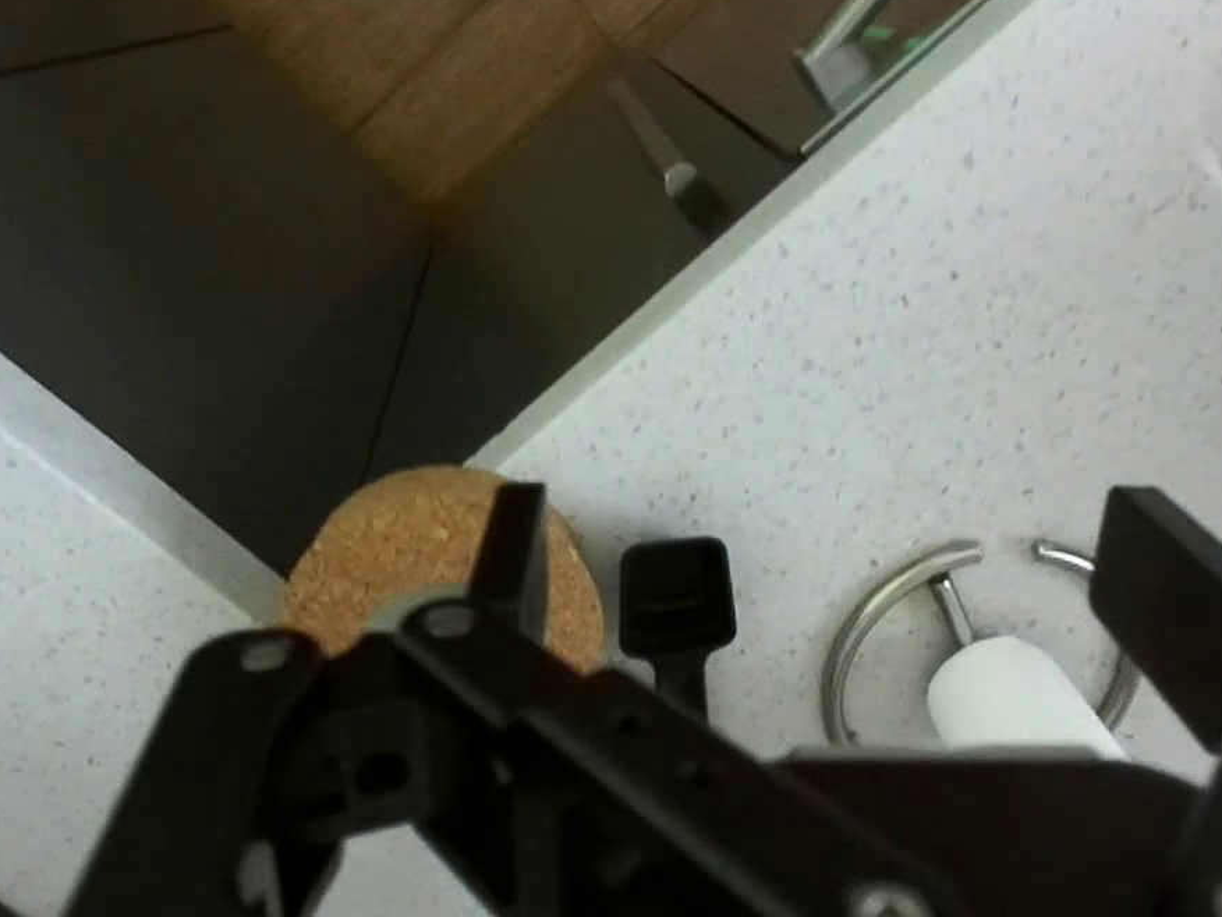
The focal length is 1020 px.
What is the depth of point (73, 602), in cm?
38.1
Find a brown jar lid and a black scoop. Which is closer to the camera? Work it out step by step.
Brown jar lid: at (388, 533), depth: about 34.6 cm
Black scoop: at (679, 595), depth: about 39.7 cm
Comparison: 34.6 < 39.7
Closer to the camera: brown jar lid
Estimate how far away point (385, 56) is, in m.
1.21
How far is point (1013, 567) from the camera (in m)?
0.41
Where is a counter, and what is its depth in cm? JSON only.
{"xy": [952, 305], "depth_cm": 36.7}
